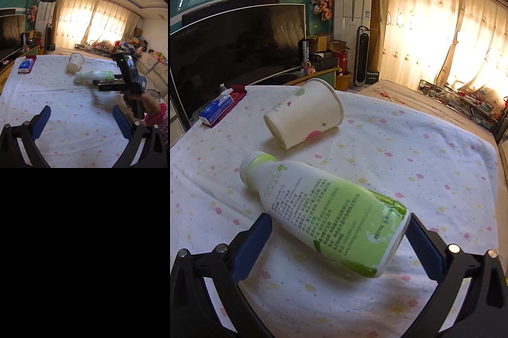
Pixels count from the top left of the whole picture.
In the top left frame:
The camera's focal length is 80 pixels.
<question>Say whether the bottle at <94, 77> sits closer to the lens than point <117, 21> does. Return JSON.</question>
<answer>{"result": true}</answer>
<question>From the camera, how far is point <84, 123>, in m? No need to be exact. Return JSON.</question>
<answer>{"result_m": 0.20}</answer>
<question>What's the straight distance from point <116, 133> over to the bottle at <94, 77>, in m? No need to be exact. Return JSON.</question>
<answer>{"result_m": 0.20}</answer>
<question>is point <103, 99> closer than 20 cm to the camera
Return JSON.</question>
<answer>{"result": false}</answer>
